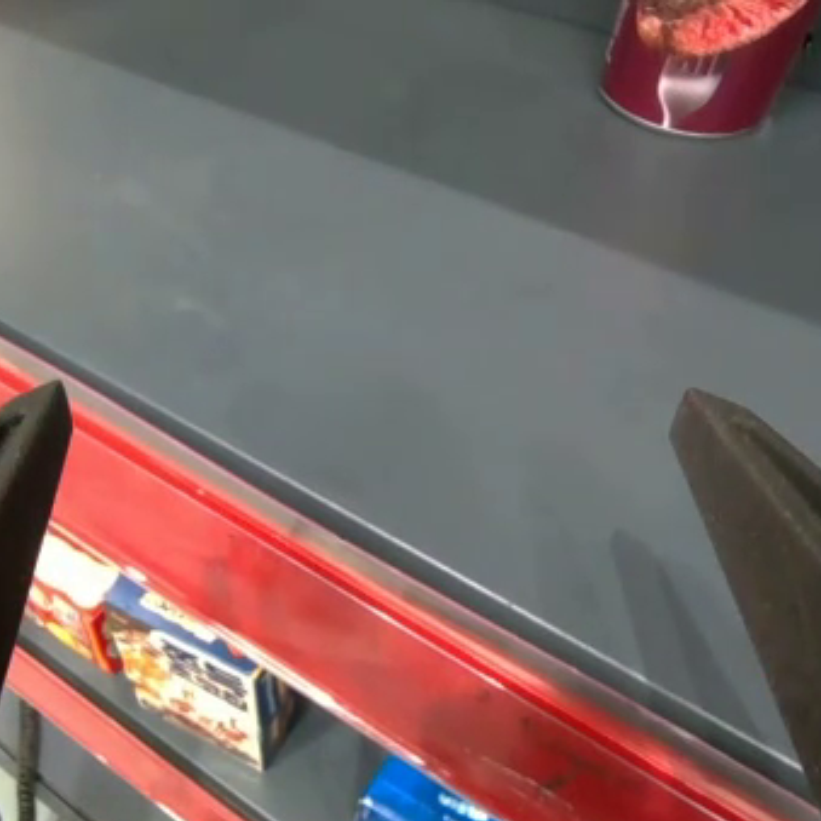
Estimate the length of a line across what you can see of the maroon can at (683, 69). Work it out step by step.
Actual size ≈ 7.0 cm
Endpoints: (604, 69), (790, 69)
Size in pixels = 790 - 604 = 186 px
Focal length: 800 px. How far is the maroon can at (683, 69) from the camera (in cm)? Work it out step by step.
Depth = focal length · actual size / size in pixels = 800 · 7.0 / 186 = 30.1 cm
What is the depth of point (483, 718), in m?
0.195
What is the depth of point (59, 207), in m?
0.291
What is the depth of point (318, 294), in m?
0.268
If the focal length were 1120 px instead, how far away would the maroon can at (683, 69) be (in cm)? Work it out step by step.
Depth = focal length · actual size / size in pixels = 1120 · 7.0 / 186 = 42.2 cm
